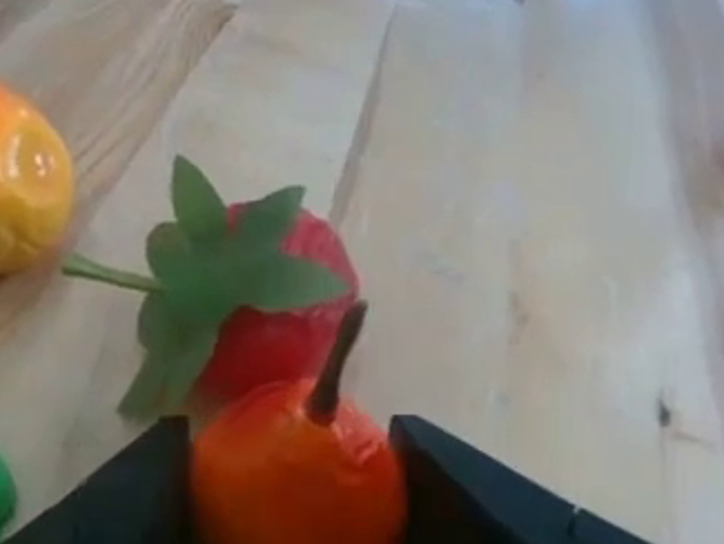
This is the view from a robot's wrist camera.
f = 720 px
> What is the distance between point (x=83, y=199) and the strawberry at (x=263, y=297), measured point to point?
around 5.9 centimeters
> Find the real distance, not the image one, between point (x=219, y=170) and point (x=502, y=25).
around 14.3 centimeters
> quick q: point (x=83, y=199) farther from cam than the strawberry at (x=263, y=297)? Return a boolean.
true
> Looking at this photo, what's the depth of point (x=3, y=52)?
around 16.2 centimeters
